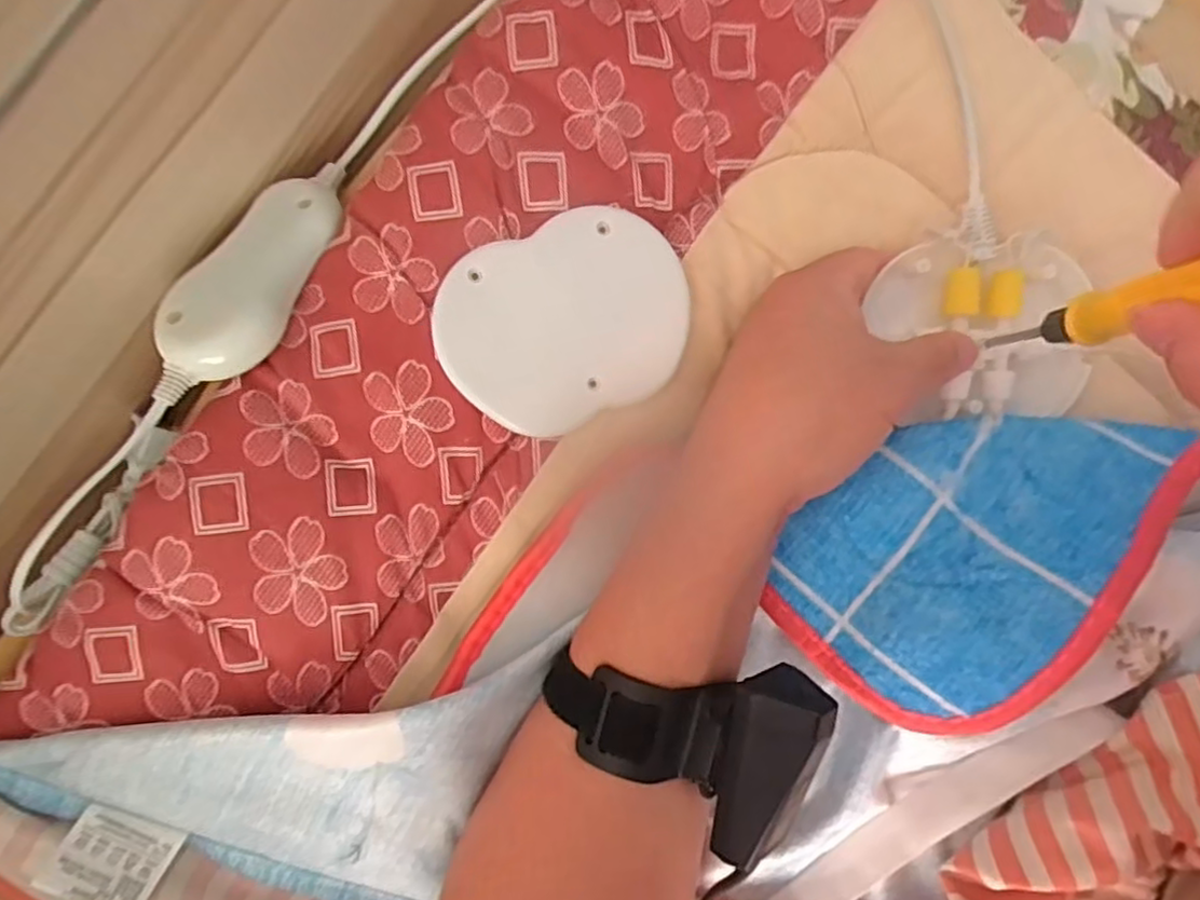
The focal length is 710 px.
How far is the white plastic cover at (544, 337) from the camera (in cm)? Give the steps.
Endpoints: (446, 375), (683, 268)
Real size ≈ 10.8 cm
Apparent size = √((683 − 446)² + (375 − 268)²) = 260 px
Depth = focal length × real size / apparent size = 710 × 10.8 / 260 = 29.5 cm
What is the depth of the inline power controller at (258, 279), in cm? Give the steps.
Endpoints: (336, 191), (164, 369)
Real size ≈ 10.0 cm
Apparent size = √((336 − 164)² + (369 − 191)²) = 248 px
Depth = focal length × real size / apparent size = 710 × 10.0 / 248 = 28.6 cm
